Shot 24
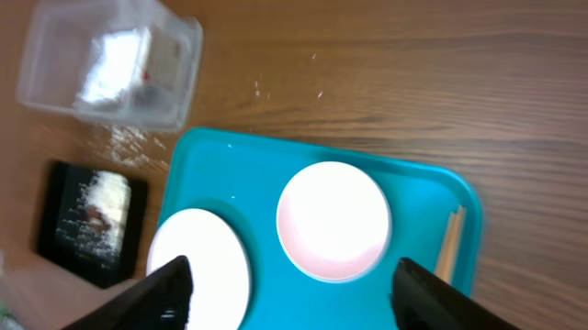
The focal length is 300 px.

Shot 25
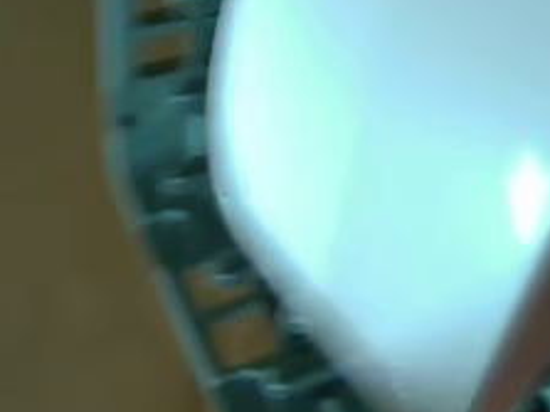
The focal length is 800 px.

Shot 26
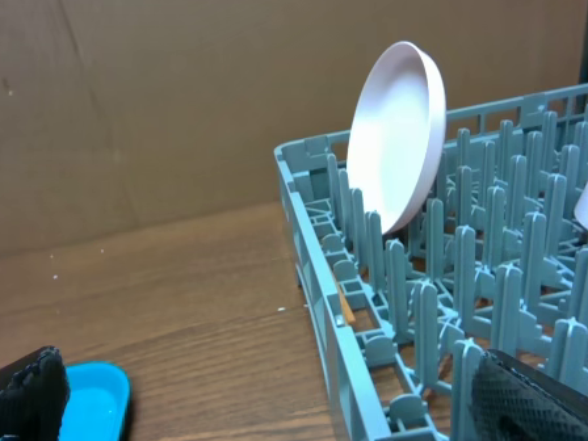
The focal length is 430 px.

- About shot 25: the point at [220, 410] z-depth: 0.366 m.
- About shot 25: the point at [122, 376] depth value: 0.784 m.
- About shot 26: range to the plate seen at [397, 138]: 0.438 m.
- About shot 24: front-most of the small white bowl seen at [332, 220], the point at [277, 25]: The small white bowl seen at [332, 220].
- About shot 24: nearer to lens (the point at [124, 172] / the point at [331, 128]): The point at [331, 128].
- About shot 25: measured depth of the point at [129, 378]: 0.797 m.
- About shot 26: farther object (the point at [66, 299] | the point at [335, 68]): The point at [335, 68].
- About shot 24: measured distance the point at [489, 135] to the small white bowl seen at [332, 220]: 0.175 m.
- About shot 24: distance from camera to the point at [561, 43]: 0.271 m.
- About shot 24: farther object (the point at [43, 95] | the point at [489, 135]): The point at [43, 95].
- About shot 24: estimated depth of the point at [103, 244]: 0.500 m.
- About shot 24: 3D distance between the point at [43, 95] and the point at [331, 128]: 0.559 m.
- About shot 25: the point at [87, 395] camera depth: 0.781 m.
